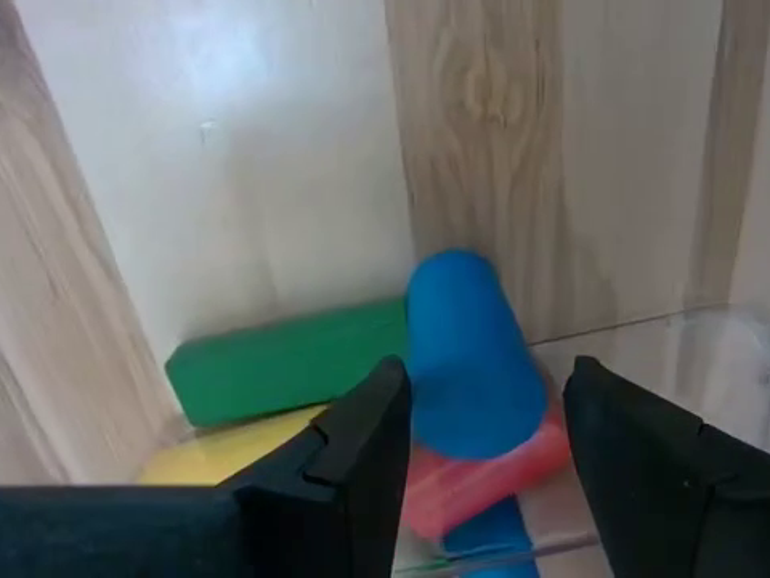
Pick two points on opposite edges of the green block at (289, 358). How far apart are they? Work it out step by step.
Real size ≈ 2.7 cm
Edges: (282, 322), (300, 407)
Size in pixels = √((300 - 282)² + (407 - 322)²) = 87 px
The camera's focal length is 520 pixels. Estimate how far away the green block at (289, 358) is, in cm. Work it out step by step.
Distance from the camera = focal length · real size / size in pixels = 520 · 2.7 / 87 = 16.1 cm
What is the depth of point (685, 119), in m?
0.147
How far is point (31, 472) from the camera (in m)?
0.181
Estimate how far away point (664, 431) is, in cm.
7.2
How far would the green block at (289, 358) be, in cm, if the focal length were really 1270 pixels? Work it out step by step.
Distance from the camera = focal length · real size / size in pixels = 1270 · 2.7 / 87 = 39.4 cm
